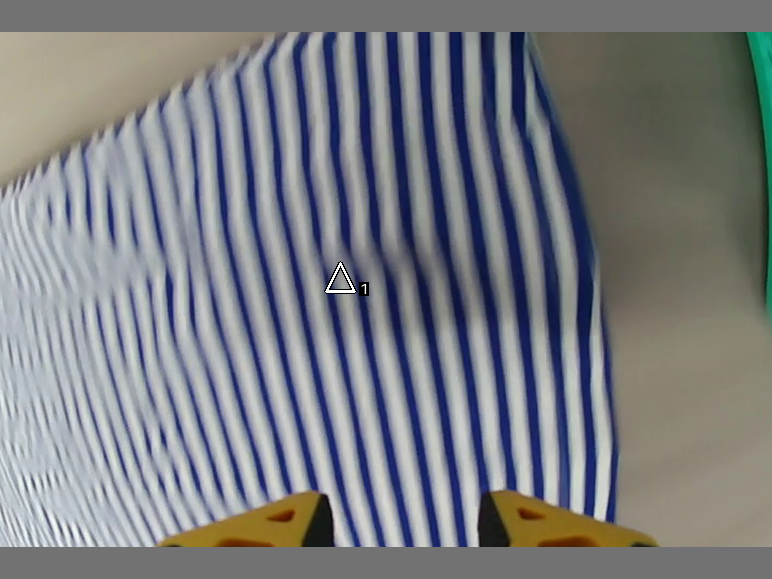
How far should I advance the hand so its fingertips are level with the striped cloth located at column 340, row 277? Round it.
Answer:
around 6 centimeters
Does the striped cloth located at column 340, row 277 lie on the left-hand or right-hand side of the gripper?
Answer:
left
